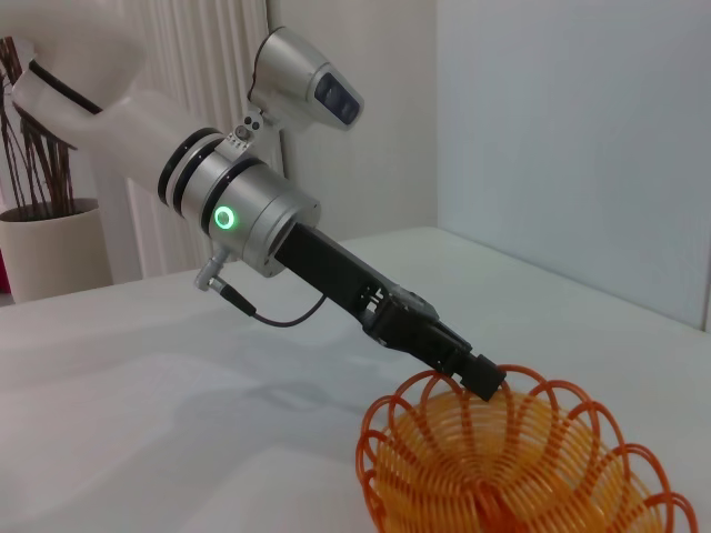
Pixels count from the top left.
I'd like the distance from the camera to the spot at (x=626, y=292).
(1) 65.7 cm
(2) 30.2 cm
1
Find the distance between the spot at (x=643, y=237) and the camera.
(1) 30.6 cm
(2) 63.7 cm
2
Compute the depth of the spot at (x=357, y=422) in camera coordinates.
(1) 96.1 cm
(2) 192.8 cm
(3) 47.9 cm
3
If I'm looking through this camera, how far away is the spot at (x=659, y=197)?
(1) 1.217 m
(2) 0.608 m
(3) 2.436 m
2
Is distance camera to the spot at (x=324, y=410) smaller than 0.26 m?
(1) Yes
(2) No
2
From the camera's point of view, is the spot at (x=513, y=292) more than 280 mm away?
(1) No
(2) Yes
2
